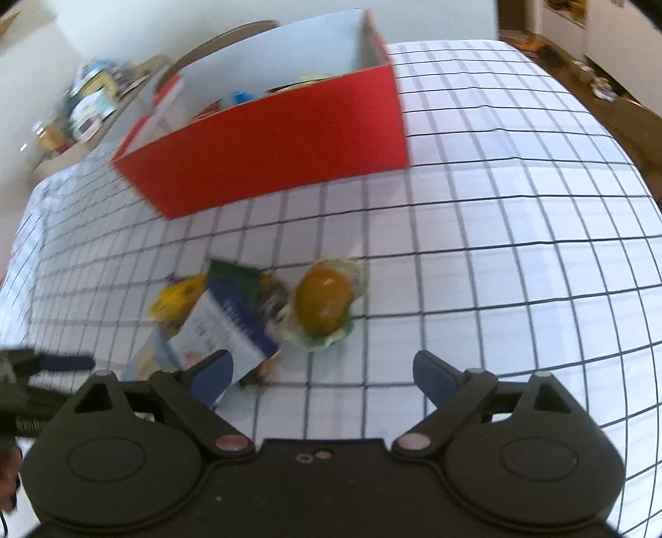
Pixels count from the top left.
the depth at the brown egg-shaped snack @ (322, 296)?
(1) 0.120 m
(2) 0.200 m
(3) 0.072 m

(2) 0.200 m

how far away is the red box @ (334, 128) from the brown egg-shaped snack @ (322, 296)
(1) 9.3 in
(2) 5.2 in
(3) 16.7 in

(2) 5.2 in

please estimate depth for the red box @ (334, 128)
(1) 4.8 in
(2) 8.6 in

(2) 8.6 in

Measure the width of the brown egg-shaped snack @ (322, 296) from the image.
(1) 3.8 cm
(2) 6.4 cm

(1) 3.8 cm

